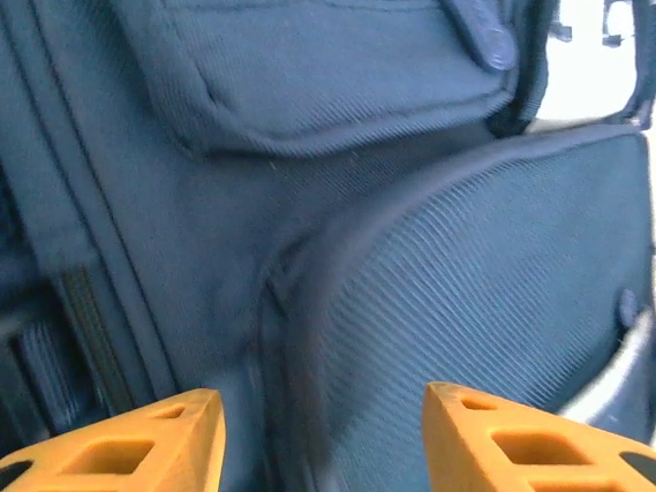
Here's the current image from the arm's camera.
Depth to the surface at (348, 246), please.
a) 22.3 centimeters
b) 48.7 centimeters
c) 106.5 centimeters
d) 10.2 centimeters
d
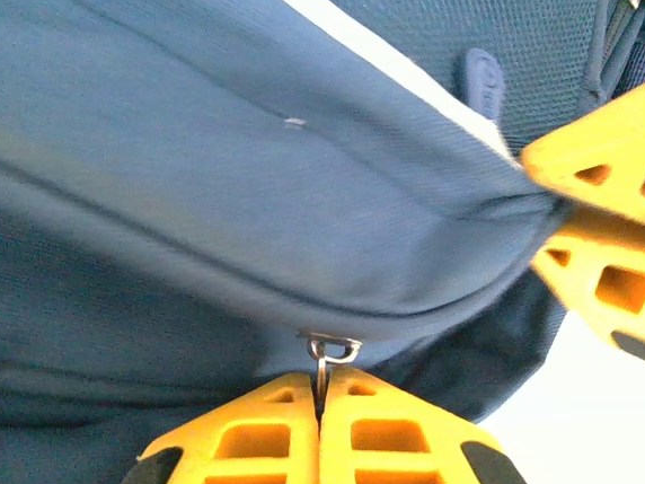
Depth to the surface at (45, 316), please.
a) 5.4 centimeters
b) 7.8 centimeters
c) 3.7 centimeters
b
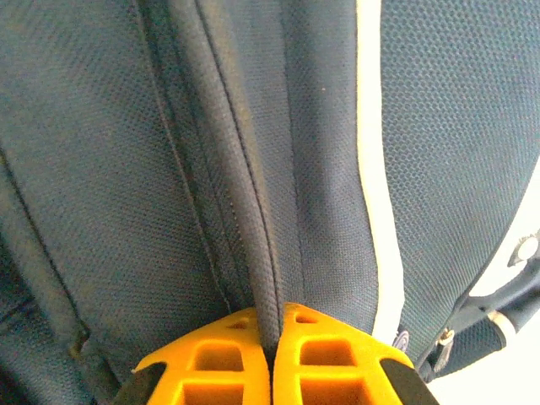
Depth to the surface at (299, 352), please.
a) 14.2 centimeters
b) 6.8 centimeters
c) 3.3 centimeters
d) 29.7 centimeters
b
